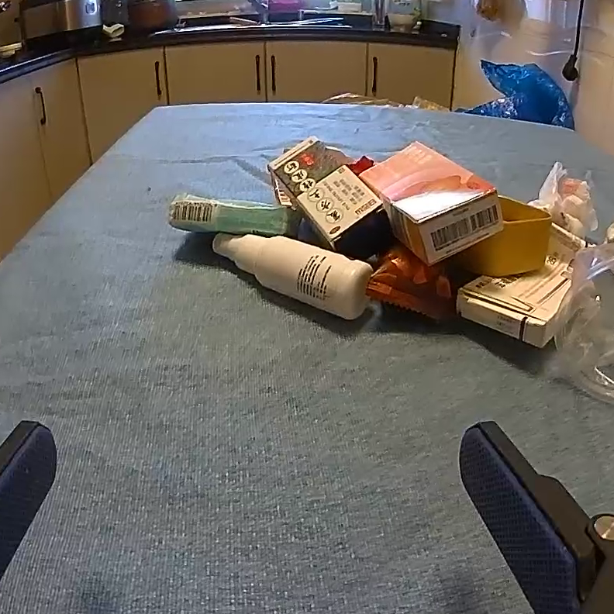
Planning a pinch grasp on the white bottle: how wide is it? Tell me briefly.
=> 0.029 metres, roughly.
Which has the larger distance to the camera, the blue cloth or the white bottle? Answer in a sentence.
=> The white bottle is more distant.
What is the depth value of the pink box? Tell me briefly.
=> Roughly 0.216 metres.
